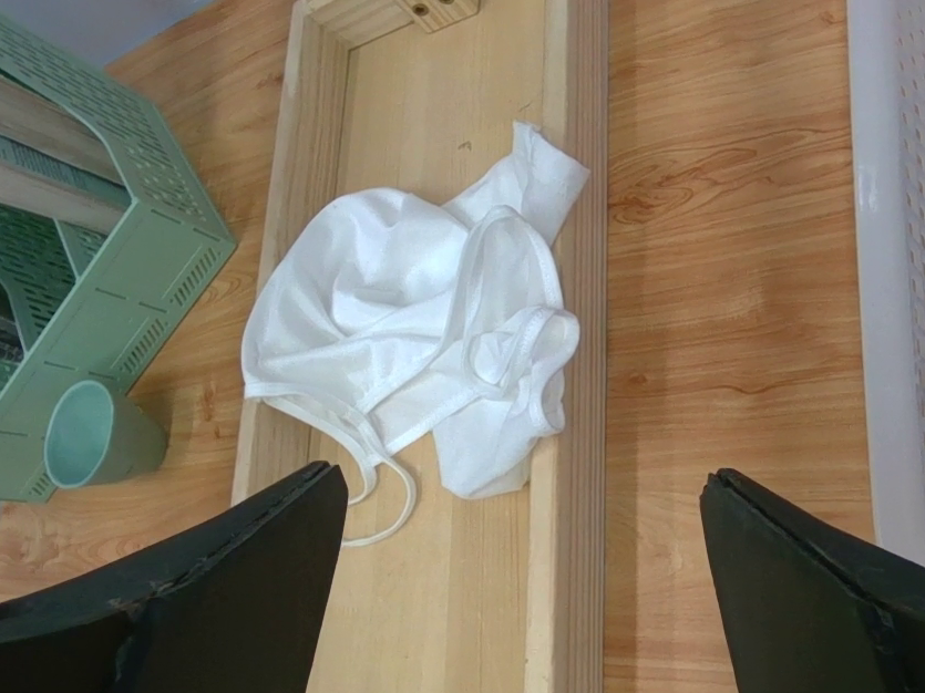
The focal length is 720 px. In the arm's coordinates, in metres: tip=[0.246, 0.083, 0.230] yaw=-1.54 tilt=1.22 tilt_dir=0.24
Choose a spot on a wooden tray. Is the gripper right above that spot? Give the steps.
Wooden tray: at (454, 665)
Where the gripper would land: (760, 542)
Offset right in the picture ≈ -0.171 m
Offset up in the picture ≈ -0.060 m
Picture right, in the arm's axes = (cos(yaw), sin(yaw)) = (cos(-1.54), sin(-1.54)) = (0.031, -1.000)
Picture up, in the arm's axes = (-sin(yaw), cos(yaw)) = (1.000, 0.031)
Move = offset right × picture right + offset up × picture up = -0.171 × (0.031, -1.000) + (-0.060) × (1.000, 0.031) = (-0.065, 0.169) m
Target = tip + move = (0.246, 0.083) + (-0.065, 0.169) = (0.181, 0.252) m
Length of the move = √((-0.065)² + 0.169²) = 0.181 m
Lined up (within 0.02 m)? 0.181 ≥ 0.02, so no
